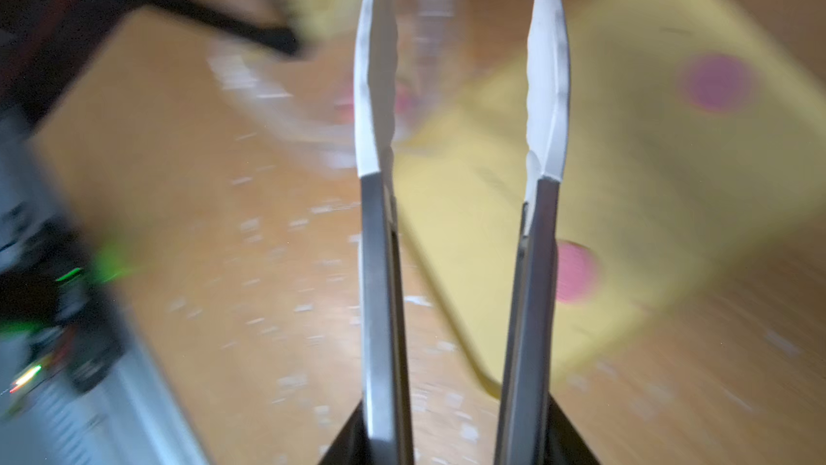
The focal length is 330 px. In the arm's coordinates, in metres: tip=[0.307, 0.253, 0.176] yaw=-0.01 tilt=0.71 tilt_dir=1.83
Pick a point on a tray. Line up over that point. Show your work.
Tray: pixel (681, 194)
Spot straight below the gripper: (450, 406)
Gap right in the image ≈ 0.137 m
Gap up in the image ≈ 0.099 m
Image right, in the arm's axes = (cos(yaw), sin(yaw)) = (cos(-0.01), sin(-0.01)) = (1.000, -0.010)
Image up, in the arm's axes = (-sin(yaw), cos(yaw)) = (0.010, 1.000)
Move = gap right * image right + gap up * image up = 0.137 * (1.000, -0.010) + 0.099 * (0.010, 1.000) = (0.138, 0.098) m
Target = tip + move = (0.307, 0.253) + (0.138, 0.098) = (0.445, 0.351) m
Length of the move = sqrt(0.138^2 + 0.098^2) = 0.169 m
Lined up before moving (within 0.02 m)? 0.169 >= 0.02, so no
